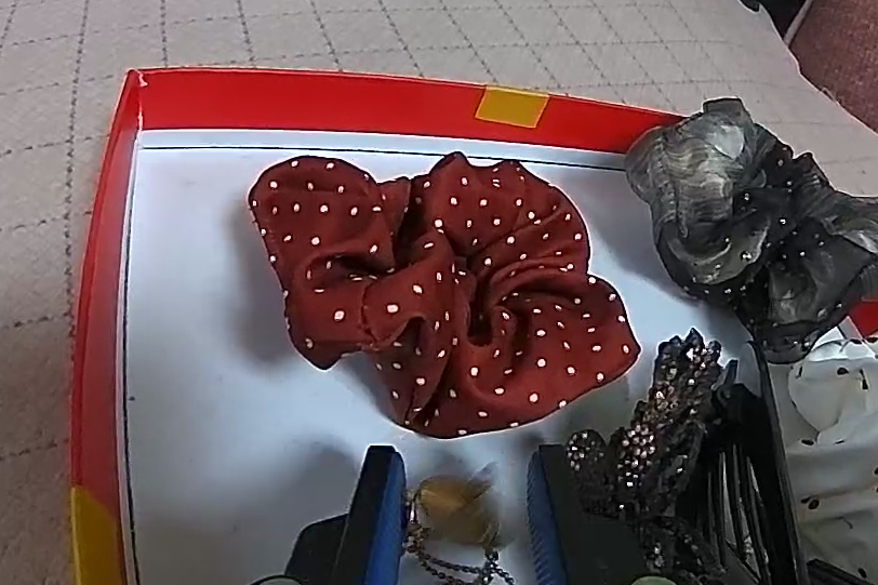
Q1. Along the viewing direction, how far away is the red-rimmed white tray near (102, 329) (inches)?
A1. The camera is 5.0 in from the red-rimmed white tray near (102, 329).

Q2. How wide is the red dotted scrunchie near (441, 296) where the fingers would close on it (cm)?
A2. My estimate is 6.1 cm.

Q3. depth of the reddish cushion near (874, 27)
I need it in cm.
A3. Roughly 44.6 cm.

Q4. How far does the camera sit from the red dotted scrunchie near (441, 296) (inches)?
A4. Estimated at 5.0 in.

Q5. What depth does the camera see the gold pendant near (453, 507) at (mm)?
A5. 134 mm.

